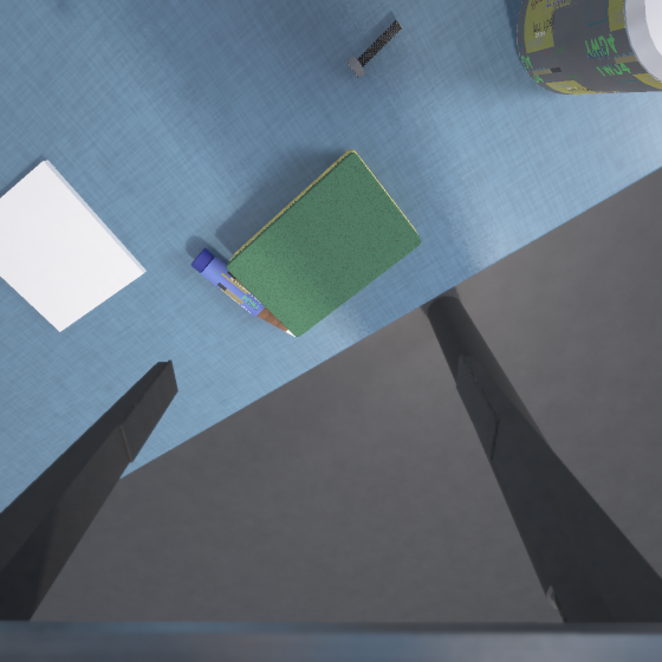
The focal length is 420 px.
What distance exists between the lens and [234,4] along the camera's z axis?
9.27 inches

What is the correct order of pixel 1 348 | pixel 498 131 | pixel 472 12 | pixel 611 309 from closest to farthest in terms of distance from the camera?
1. pixel 472 12
2. pixel 498 131
3. pixel 1 348
4. pixel 611 309

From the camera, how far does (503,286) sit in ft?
3.42

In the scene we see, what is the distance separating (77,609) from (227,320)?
6.746 ft

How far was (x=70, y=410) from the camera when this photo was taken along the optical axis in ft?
1.23

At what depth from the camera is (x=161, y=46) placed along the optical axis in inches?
9.66

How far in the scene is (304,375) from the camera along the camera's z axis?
117.4cm

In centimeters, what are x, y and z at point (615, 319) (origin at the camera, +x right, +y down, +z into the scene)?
(72.6, -2.9, 108.1)

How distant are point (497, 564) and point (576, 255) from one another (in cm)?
118.0

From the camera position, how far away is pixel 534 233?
0.965 ft

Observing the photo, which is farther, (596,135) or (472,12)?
(596,135)

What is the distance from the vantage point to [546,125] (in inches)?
10.32

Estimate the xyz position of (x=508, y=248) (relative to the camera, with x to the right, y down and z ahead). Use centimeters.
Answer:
(12.6, -5.8, 29.9)

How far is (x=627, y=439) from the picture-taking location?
1.27m

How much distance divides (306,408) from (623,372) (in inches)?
34.64

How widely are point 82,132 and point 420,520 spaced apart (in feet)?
4.89

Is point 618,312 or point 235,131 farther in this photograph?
point 618,312
